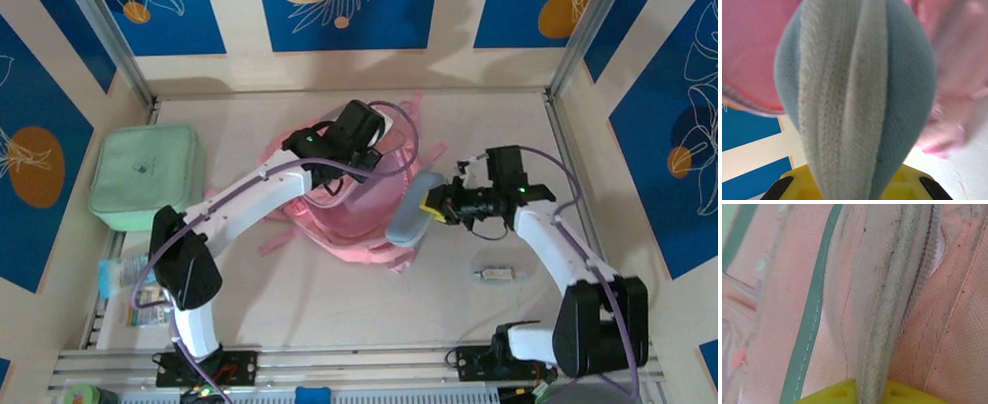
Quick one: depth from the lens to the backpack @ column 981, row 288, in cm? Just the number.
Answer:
8.8
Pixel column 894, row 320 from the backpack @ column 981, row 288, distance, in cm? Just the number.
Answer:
3.2
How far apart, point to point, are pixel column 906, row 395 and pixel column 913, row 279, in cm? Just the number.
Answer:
3.2
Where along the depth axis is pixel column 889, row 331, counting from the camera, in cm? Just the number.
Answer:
7.7
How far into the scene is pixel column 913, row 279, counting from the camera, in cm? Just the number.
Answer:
8.0
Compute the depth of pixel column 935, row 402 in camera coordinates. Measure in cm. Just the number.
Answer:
7.5
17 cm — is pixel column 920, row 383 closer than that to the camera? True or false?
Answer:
True
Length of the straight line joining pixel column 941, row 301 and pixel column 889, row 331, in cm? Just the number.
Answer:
2.6
